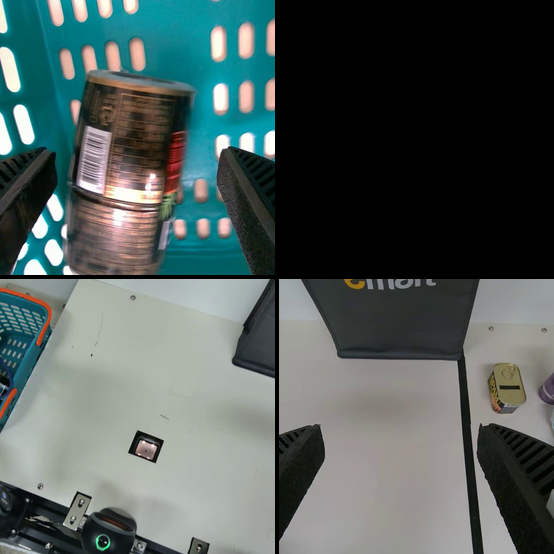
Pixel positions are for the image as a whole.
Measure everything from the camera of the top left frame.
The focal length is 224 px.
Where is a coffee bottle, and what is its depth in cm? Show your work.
Position in the image: (127, 151)
Opposite edges: (70, 167), (177, 186)
Span in the image = √((177 − 70)² + (186 − 167)²) = 109 px
Actual span ≈ 5.4 cm
Depth = focal length × actual span / span in the image = 224 × 5.4 / 109 = 11.1 cm
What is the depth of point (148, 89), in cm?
9.9
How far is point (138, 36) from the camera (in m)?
0.153
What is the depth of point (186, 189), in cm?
18.3
